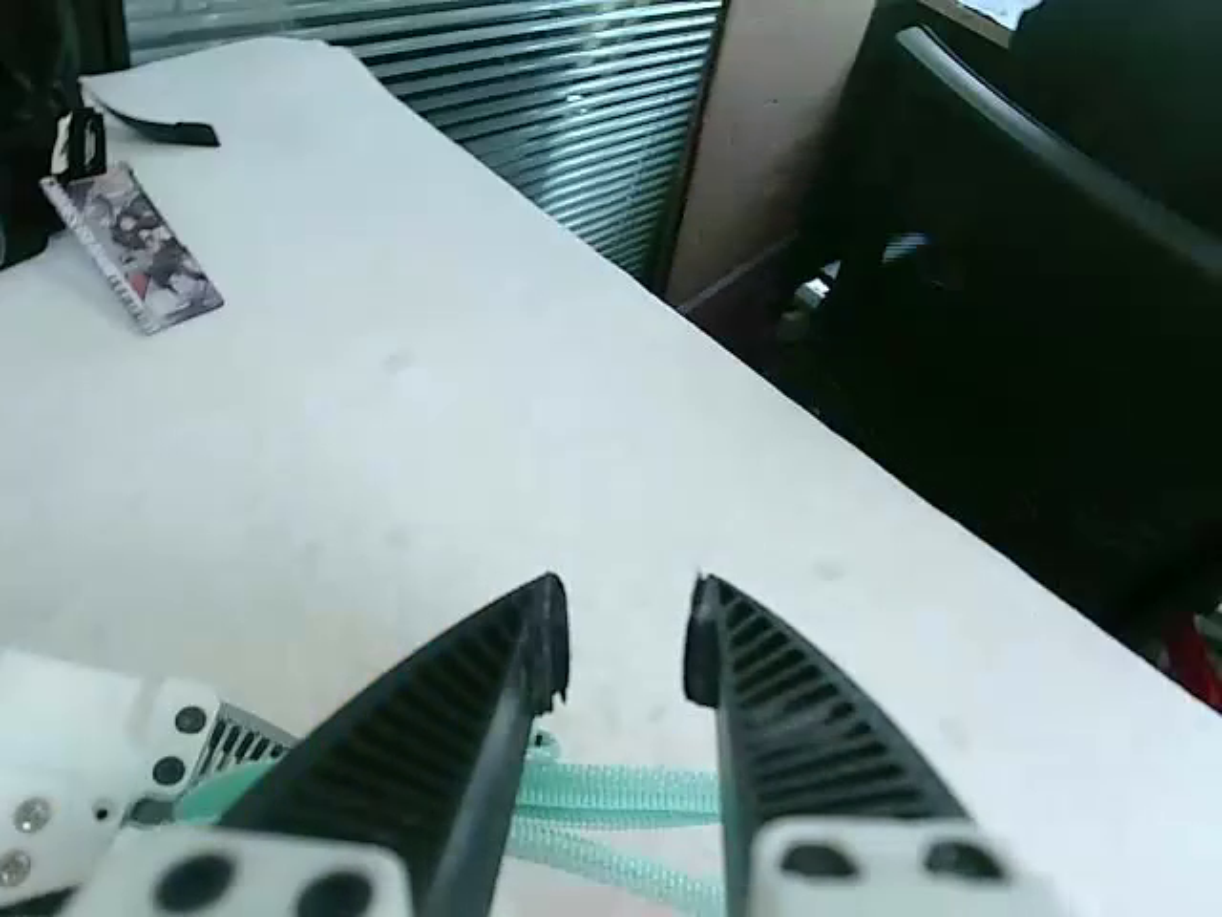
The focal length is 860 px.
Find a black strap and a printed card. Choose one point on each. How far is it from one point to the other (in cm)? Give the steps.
Black strap: pixel (161, 128), depth ≈ 60.5 cm
Printed card: pixel (146, 249), depth ≈ 50.0 cm
Difference across the image ≈ 12.0 cm
Depth difference = 60.5 - 50.0 = 10.5 cm
Distance = √(difference across the image² + depth difference²) = √(12.0² + 10.5²) = 15.9 cm
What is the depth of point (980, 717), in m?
0.479
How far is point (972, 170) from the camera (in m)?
0.595
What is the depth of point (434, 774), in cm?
9.2
